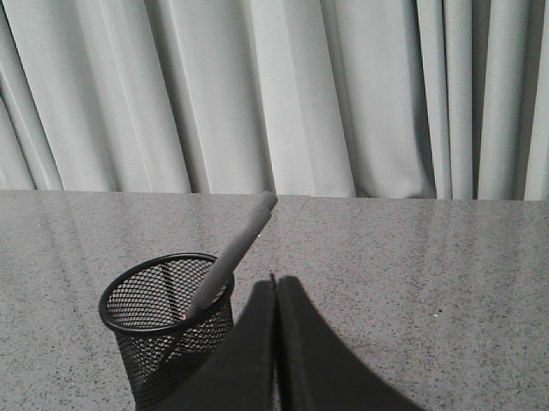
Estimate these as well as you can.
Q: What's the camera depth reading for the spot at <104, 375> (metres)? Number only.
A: 0.349
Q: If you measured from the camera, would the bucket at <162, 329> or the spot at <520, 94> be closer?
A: bucket at <162, 329>
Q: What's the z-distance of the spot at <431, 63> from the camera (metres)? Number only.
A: 0.568
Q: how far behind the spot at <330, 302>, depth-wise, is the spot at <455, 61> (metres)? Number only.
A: 0.154
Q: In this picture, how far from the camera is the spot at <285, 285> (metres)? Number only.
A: 0.107
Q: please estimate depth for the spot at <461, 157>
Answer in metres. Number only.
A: 0.601
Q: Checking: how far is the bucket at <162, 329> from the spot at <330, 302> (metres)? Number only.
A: 0.201
